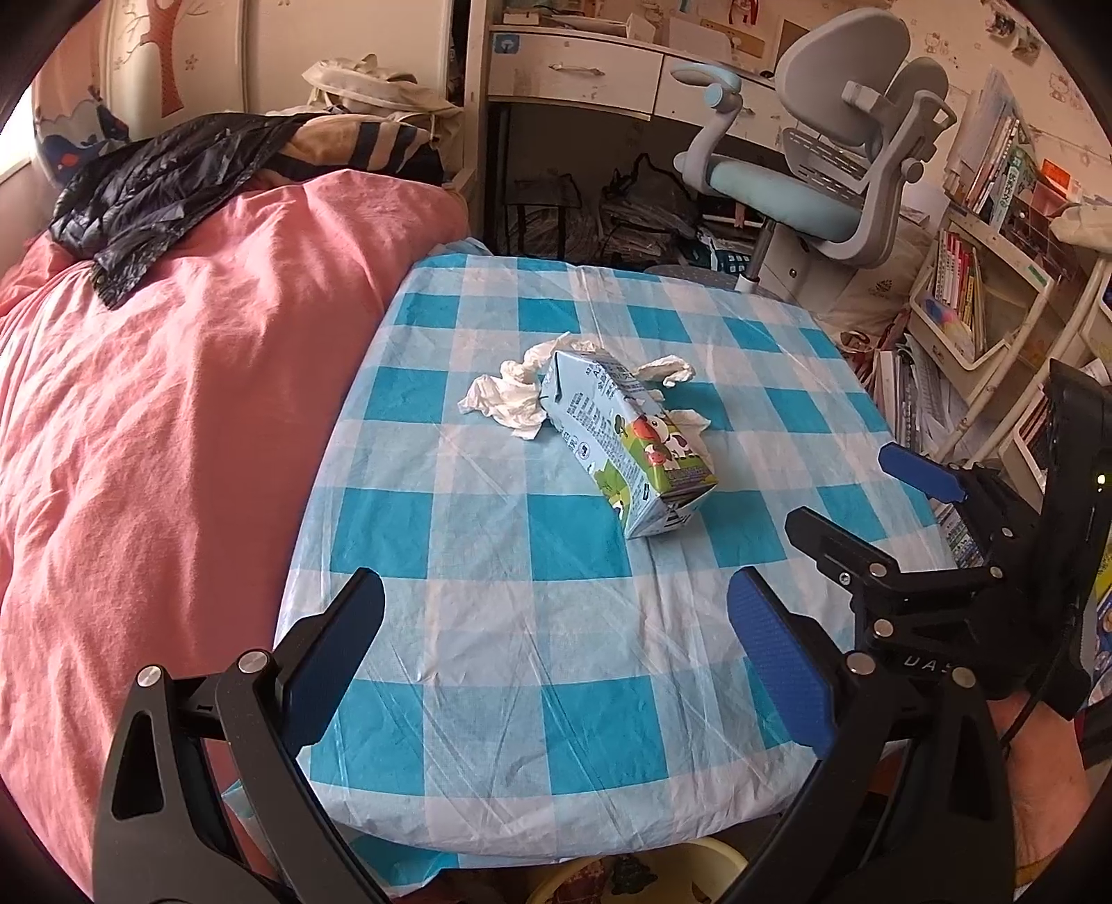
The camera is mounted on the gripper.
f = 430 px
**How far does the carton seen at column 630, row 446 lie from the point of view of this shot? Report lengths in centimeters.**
22.9 centimeters.

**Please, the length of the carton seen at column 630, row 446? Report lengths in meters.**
0.126 meters.

